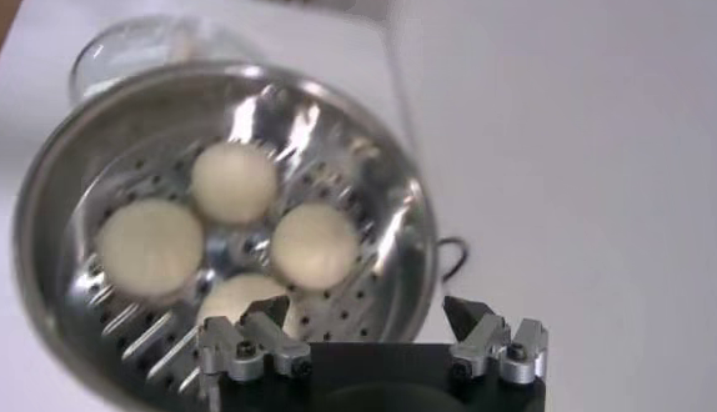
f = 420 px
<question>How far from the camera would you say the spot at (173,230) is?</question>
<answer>0.307 metres.</answer>
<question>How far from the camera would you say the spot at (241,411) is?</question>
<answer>0.128 metres.</answer>
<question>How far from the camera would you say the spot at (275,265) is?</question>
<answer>0.355 metres.</answer>
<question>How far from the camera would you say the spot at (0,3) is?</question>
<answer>1.576 metres.</answer>
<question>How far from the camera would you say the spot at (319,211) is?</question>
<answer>0.360 metres.</answer>
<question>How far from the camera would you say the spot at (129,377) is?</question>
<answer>0.283 metres.</answer>
